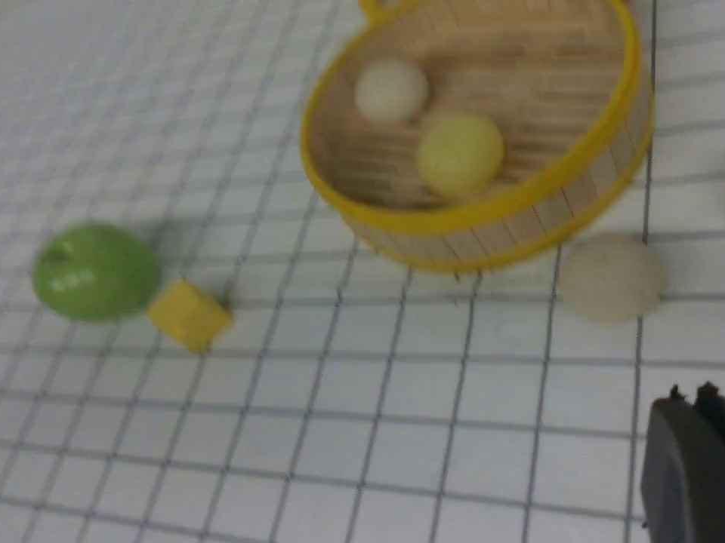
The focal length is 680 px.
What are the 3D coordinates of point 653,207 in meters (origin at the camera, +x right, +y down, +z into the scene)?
(0.167, -0.037, 0.382)

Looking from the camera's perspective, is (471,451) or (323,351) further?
(323,351)

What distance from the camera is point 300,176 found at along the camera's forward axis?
547 millimetres

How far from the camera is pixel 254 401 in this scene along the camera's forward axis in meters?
0.453

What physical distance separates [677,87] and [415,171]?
172 millimetres

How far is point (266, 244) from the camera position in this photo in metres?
0.525

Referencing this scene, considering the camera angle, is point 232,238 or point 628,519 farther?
point 232,238

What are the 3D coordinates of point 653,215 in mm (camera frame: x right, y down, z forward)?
(166, -32, 380)

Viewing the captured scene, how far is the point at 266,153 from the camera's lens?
585 millimetres

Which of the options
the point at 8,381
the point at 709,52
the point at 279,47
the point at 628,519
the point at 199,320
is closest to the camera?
the point at 628,519

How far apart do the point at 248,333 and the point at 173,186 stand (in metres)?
0.201

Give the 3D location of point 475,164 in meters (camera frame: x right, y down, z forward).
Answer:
(0.065, -0.062, 0.394)

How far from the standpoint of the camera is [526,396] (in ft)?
1.188

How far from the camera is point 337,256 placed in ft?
1.584

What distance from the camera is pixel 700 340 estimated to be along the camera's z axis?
33.2 cm

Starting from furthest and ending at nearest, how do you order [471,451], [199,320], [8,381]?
[8,381] → [199,320] → [471,451]

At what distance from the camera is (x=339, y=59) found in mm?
491

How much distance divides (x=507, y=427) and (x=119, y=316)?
313 mm

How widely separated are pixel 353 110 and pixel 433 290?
6.28 inches

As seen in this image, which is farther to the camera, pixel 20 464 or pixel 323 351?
pixel 20 464

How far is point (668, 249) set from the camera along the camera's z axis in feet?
1.197

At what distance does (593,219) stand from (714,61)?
0.432 ft

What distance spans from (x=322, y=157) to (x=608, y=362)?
235 millimetres
